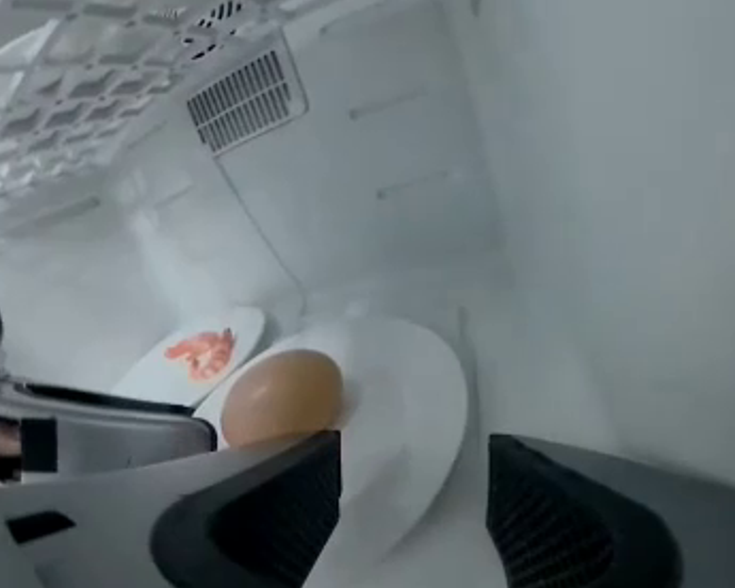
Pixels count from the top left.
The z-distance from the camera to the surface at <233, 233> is 265 millimeters.
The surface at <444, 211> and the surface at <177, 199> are 228 millimeters apart.
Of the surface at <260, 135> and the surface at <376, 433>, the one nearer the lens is the surface at <376, 433>.
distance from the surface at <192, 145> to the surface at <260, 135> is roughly 66 millimeters
